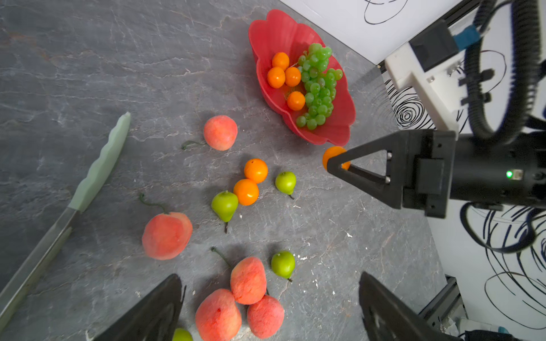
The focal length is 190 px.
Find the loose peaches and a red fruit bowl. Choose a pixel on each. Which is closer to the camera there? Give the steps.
Loose peaches: pixel (248, 280), depth ≈ 19.7 cm
Red fruit bowl: pixel (266, 32), depth ≈ 32.9 cm
Depths: 19.7 < 32.9
Closer: loose peaches
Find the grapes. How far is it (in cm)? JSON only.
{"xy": [317, 85], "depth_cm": 36.5}
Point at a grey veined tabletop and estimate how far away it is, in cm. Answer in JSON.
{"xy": [118, 59], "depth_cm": 22.2}
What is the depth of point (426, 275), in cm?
49.7
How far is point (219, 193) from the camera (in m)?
0.228
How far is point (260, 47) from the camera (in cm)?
32.6
